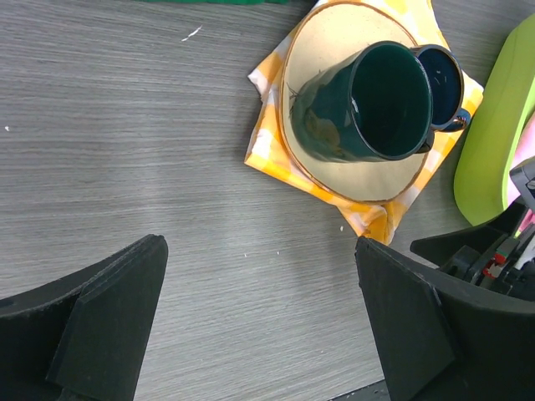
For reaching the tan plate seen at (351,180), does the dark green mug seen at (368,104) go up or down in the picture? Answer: down
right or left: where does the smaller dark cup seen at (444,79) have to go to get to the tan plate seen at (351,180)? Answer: left
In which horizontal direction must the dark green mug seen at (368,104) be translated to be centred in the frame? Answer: left
